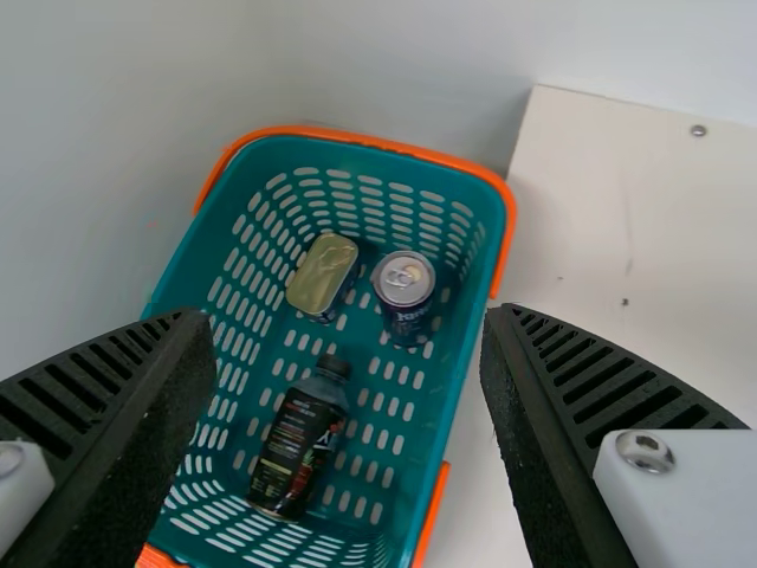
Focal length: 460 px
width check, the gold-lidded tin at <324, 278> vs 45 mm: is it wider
Yes.

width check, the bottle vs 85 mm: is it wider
No.

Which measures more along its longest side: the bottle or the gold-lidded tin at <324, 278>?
The bottle.

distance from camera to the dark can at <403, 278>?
414 mm.

